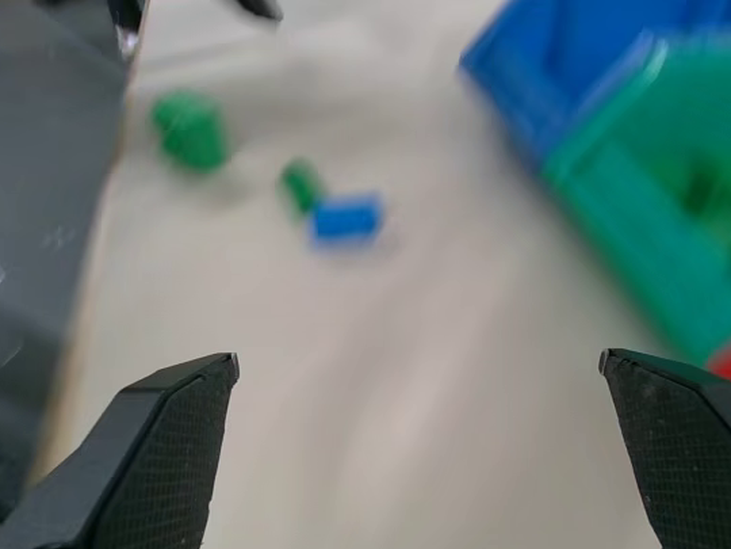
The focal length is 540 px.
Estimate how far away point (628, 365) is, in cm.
9.5
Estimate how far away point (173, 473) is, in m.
0.072
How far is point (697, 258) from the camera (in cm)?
18.4
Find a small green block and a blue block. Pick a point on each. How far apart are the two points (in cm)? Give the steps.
Small green block: pixel (186, 118), depth ≈ 26.1 cm
Blue block: pixel (352, 217), depth ≈ 24.2 cm
Gap in the image plane ≈ 9.8 cm
Depth gap = 26.1 − 24.2 = 1.9 cm
Total distance = √(gap in the image plane² + depth gap²) = √(9.8² + 1.9²) = 10.0 cm
